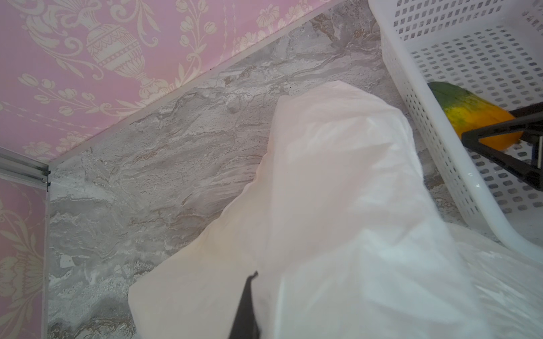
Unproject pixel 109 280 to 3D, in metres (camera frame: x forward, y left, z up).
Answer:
(0.354, 0.260, -0.165)

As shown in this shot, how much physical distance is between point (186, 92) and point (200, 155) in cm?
14.9

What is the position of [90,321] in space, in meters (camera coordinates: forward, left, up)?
(0.339, 0.277, -0.216)

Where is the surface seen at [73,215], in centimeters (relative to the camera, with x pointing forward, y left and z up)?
(40.9, 37.4, -8.1)

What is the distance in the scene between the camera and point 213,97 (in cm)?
43.8

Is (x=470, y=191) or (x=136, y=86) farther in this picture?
(x=136, y=86)

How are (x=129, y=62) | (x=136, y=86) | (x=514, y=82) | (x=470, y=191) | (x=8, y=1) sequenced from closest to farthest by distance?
(x=470, y=191) < (x=8, y=1) < (x=514, y=82) < (x=129, y=62) < (x=136, y=86)

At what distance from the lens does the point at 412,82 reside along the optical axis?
0.824ft

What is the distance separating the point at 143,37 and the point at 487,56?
21.91 inches

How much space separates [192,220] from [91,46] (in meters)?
0.320

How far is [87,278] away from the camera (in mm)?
362

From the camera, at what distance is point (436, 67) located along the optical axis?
0.361 m

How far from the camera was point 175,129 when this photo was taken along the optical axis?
42.9cm

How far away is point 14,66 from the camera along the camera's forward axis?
1.069ft

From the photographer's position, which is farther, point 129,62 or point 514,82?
point 129,62

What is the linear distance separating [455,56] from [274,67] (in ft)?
0.955

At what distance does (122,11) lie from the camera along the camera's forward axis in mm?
332

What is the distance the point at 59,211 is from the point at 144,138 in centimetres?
20.6

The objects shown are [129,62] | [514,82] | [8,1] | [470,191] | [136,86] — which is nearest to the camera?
[470,191]

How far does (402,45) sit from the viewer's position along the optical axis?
0.889 ft

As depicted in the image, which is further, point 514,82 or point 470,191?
point 514,82

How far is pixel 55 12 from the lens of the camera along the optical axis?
11.74 inches

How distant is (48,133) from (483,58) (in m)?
0.791
